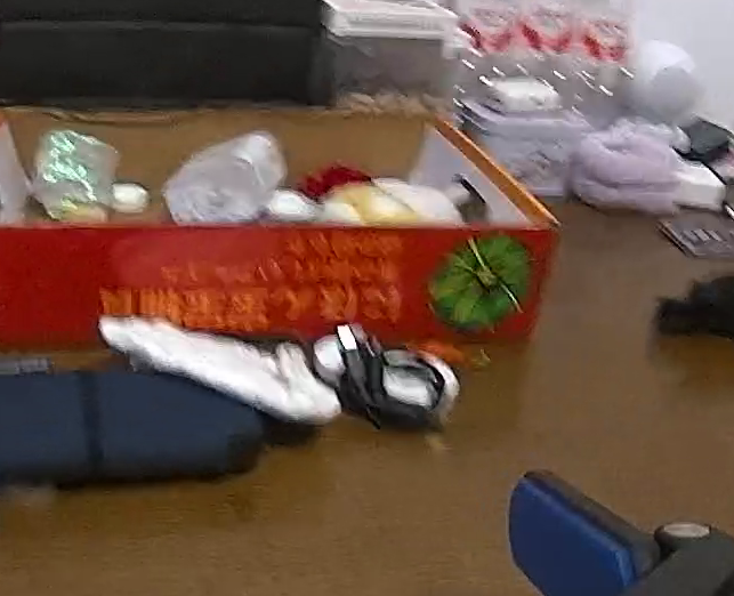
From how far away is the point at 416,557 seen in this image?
1.020 feet

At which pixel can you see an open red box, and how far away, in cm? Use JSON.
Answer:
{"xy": [242, 272], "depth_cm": 41.3}

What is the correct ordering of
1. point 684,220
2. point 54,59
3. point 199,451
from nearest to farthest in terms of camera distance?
point 199,451, point 54,59, point 684,220

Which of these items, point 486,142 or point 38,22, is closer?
point 38,22

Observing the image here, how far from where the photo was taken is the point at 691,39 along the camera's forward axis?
0.810 m

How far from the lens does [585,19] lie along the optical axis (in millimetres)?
747

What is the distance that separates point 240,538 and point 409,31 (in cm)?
42.7

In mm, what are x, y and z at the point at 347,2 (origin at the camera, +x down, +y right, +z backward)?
(-225, -11, -623)

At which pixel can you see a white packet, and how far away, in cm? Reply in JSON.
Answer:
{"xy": [219, 363], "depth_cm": 35.0}

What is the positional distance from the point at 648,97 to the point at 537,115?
0.160 meters

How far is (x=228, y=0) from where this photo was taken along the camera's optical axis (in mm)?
613

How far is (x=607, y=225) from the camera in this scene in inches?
25.67

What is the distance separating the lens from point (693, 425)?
41.0cm

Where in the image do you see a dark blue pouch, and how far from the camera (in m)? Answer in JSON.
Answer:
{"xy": [88, 426], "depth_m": 0.311}

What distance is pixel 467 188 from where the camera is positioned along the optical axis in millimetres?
558

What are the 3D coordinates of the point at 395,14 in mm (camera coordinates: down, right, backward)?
(-209, 24, -606)

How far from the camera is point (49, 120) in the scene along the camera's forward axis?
0.566m

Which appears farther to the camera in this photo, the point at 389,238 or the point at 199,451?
the point at 389,238

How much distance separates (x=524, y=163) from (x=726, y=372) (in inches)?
11.54

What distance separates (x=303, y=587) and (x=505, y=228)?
0.725 ft
